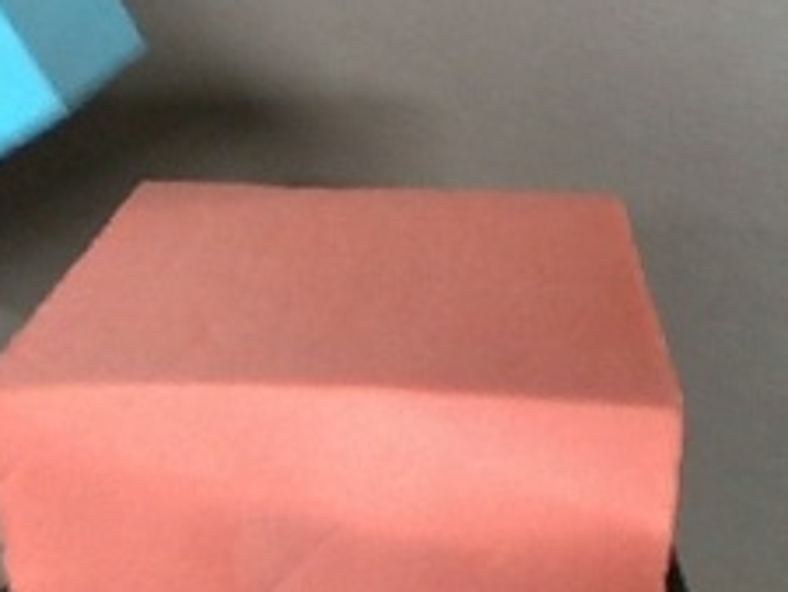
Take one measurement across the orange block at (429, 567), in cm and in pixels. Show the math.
Physical span ≈ 5.9 cm
Opposite edges: (5, 558), (663, 572)
Span in the image = sqrt((663 - 5)^2 + (572 - 558)^2) = 658 px
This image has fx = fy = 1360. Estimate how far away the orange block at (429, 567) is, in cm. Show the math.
Depth = focal length * physical span / span in the image = 1360 * 5.9 / 658 = 12.2 cm
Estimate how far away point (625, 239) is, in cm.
15.3
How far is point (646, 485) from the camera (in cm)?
11.8
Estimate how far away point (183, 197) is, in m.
0.160
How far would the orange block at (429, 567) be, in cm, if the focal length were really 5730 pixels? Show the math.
Depth = focal length * physical span / span in the image = 5730 * 5.9 / 658 = 51.4 cm
